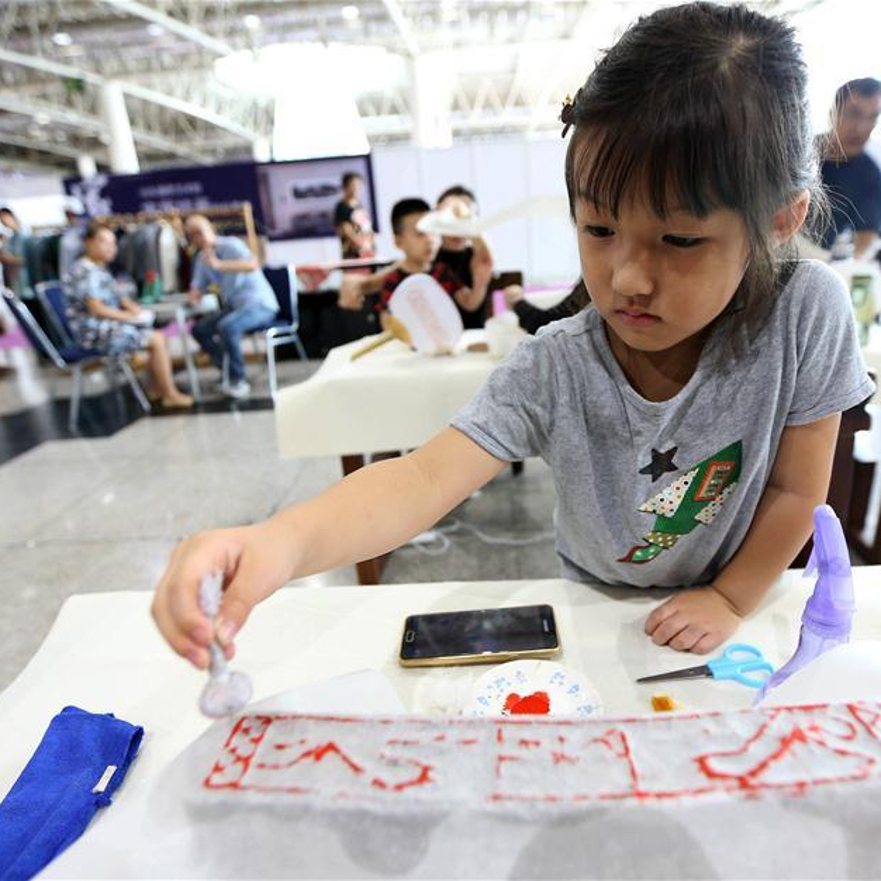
Tell me if the small white dish is farther away than the point at (807, 420). No.
Any idea how far the small white dish located at (532, 691) is from the point at (648, 71) in cm? A rough figure will do. Digits only. 53
What is the distance between the camera and the smartphone in cm? A rough figure will do. Digits only. 74
Farther one, the point at (648, 71) or the point at (715, 353)? point at (715, 353)
How far is the blue handled scissors located at (725, 667) from the point at (807, 420) in cm? A rough figure will do. Digits only. 29
How far into the scene is the blue handled scissors, counting from the camera in cm? A rough figure will do. Digits only. 69
